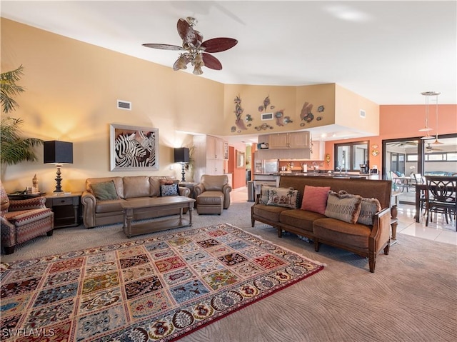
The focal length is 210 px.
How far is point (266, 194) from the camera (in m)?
3.943
